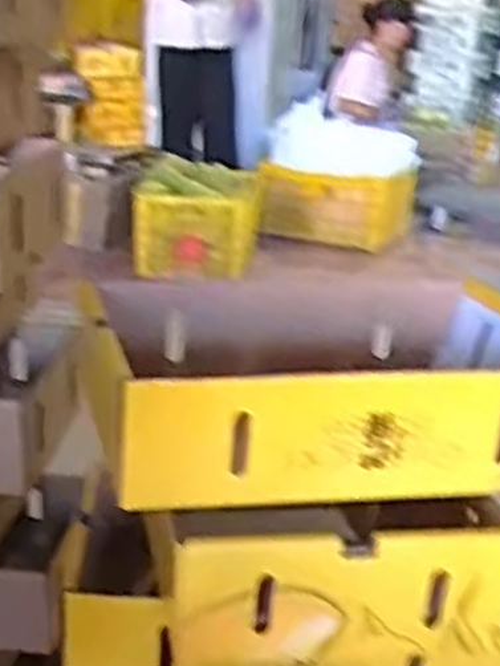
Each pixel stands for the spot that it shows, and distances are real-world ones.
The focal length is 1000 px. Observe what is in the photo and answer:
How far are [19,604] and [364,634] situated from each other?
1.636 feet

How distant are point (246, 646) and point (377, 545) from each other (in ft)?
0.46

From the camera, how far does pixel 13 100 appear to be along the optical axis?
1.16m

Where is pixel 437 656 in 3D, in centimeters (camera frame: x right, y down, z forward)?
(15.7, 27.1, 83.0)

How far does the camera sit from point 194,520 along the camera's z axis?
0.84 m

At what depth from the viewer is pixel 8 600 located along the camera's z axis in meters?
1.13

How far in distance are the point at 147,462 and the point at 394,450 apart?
0.679ft

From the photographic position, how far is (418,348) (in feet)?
3.71

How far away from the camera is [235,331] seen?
1093 mm

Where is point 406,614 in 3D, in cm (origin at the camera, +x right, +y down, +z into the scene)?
(12.8, 23.0, 80.8)

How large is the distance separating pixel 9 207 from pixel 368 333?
402 mm

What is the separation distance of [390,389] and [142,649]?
1.091 ft

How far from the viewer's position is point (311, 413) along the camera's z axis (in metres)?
0.81

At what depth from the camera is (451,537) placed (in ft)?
2.60

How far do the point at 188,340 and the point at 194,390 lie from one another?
0.30 meters

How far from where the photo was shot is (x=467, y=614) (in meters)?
0.81

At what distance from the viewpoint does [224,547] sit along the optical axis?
74.9cm

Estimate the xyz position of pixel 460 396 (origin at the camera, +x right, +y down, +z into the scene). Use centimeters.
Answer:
(17.2, 5.4, 83.9)
